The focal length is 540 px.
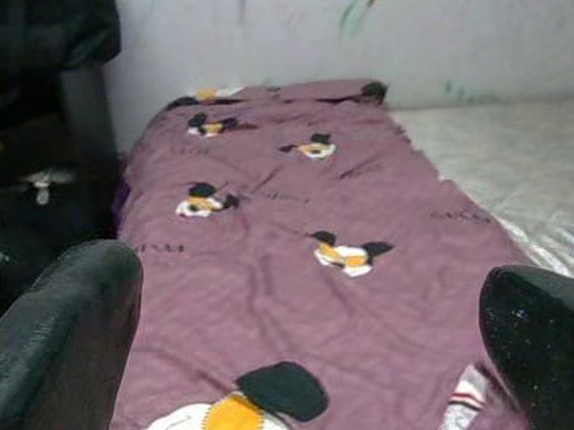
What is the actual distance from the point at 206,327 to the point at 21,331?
62.5cm

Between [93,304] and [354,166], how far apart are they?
1059 millimetres

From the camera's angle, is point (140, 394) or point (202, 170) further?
point (202, 170)

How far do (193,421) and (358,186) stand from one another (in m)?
0.61

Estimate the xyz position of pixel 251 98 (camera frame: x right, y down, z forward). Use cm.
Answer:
(-9.3, -30.2, 143.7)

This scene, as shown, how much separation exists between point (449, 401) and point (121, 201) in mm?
1023

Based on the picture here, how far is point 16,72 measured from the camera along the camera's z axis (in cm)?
104.1

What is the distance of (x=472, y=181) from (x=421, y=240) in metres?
0.33

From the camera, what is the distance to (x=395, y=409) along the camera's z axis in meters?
0.54

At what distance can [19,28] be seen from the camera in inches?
39.94

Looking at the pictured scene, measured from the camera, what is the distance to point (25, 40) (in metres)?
1.02

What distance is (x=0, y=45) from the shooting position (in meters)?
1.02

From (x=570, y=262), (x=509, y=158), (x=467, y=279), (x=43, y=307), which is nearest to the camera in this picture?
(x=43, y=307)

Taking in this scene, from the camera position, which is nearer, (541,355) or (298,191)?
(541,355)

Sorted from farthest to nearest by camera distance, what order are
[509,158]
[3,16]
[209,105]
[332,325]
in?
[209,105]
[509,158]
[3,16]
[332,325]

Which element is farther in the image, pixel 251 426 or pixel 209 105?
pixel 209 105

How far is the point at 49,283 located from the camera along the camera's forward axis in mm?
77

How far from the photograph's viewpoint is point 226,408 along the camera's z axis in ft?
1.81

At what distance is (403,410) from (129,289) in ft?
1.65

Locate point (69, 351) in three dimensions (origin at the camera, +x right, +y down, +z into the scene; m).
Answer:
(-0.027, 0.017, 0.066)

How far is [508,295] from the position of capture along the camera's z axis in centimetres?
9.4

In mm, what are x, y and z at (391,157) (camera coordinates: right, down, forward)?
(218, -120, 1150)

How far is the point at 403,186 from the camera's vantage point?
3.361ft
